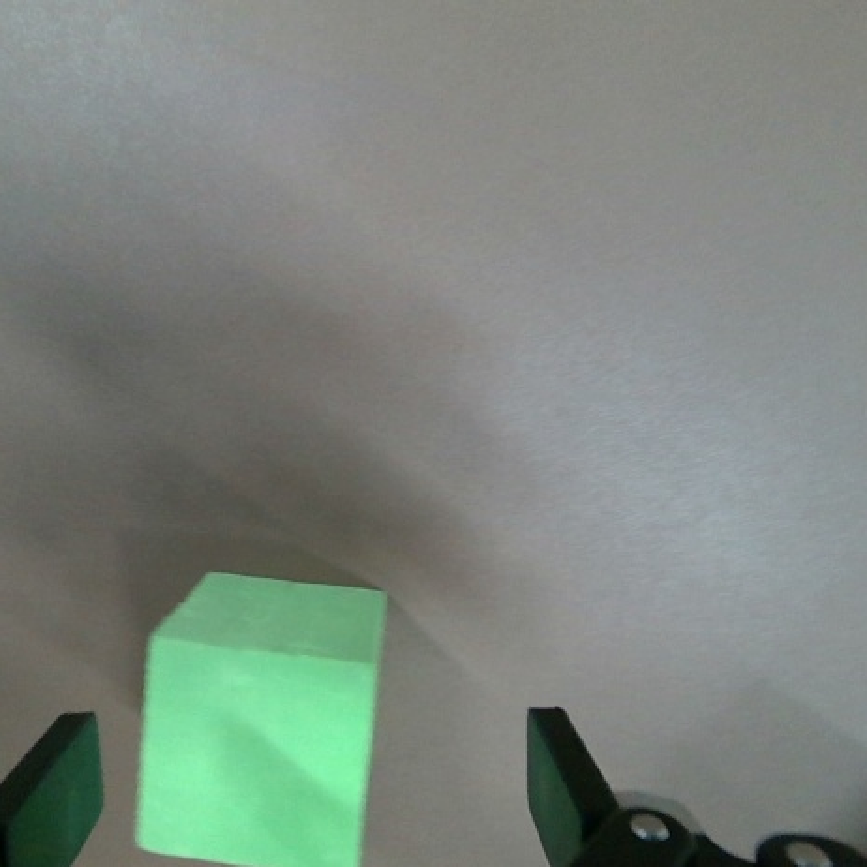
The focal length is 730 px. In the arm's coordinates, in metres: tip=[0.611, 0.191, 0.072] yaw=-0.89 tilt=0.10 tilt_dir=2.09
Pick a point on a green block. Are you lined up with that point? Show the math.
Green block: pixel (265, 665)
Going straight down, the gripper lands at: (325, 686)
Gap right in the picture: about -0.015 m
Gap up in the picture: about 0.005 m
Picture right, in the arm's axes = (cos(yaw), sin(yaw)) = (cos(-0.89), sin(-0.89)) = (0.629, -0.777)
Picture up, in the arm's axes = (-sin(yaw), cos(yaw)) = (0.777, 0.629)
Move = gap right * picture right + gap up * picture up = -0.015 * (0.629, -0.777) + 0.005 * (0.777, 0.629) = (-0.006, 0.015) m
New position = tip + move = (0.611, 0.191) + (-0.006, 0.015) = (0.605, 0.206) m
Distance to move = sqrt((-0.006)^2 + 0.015^2) = 0.016 m
Lined up (within 0.02 m)? 0.016 < 0.02, so yes
